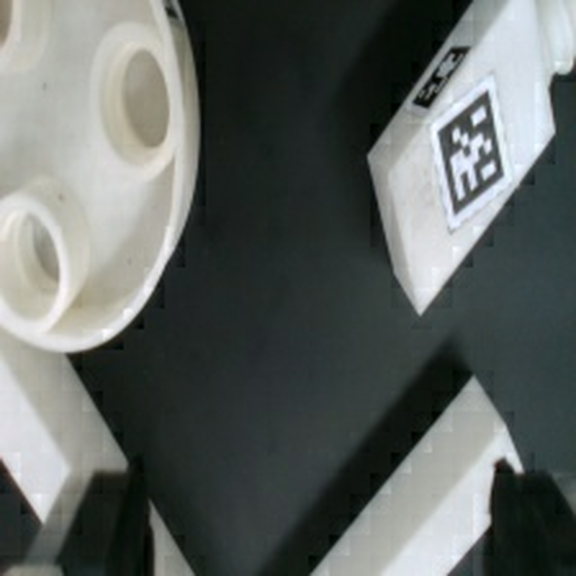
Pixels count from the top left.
Would you say point (27, 186) sits under 3.2 in away from the camera?

No.

Would you say point (415, 165) sits under 2.9 in away from the camera?

No.

Would you say point (73, 132) sits under 2.9 in away from the camera?

No.

Would you say point (168, 68) sits under 4 in away from the camera?

No.

